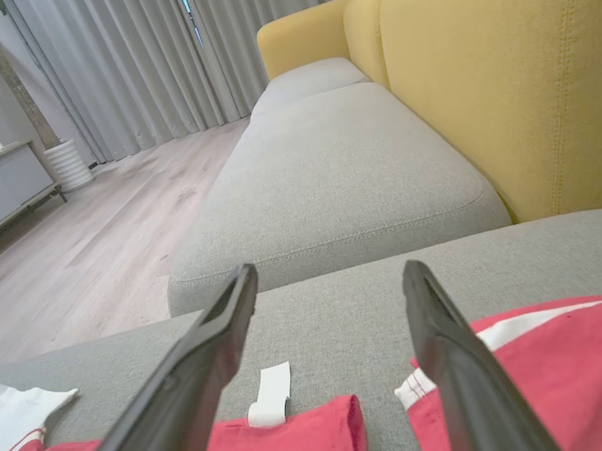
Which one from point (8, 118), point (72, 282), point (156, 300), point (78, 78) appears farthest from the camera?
point (78, 78)

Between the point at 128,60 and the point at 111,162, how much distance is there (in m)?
0.971

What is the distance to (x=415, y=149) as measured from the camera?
0.663m

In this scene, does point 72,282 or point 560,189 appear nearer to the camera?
point 560,189

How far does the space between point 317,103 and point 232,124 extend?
2344mm

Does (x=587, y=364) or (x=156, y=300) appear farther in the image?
(x=156, y=300)

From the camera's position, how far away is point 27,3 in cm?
317.9

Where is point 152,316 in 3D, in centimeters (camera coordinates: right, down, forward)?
(-44.7, 27.6, 112.0)

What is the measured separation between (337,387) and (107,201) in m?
2.604

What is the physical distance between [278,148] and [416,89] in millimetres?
425

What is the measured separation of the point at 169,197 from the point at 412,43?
1.593m

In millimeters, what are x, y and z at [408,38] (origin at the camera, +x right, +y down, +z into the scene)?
(283, -494, 964)

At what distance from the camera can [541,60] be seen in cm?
40.5

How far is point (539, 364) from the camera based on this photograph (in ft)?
0.584

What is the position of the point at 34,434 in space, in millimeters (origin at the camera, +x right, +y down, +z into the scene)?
(-228, 179, 309)

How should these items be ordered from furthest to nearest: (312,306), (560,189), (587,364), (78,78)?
(78,78)
(560,189)
(312,306)
(587,364)

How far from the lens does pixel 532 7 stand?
15.63 inches

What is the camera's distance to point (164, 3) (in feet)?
10.491

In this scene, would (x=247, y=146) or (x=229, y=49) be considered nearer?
(x=247, y=146)

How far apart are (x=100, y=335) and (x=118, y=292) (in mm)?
234

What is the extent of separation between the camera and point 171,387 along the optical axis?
6.8cm

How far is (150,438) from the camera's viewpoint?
0.194 feet

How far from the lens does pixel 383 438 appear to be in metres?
0.213
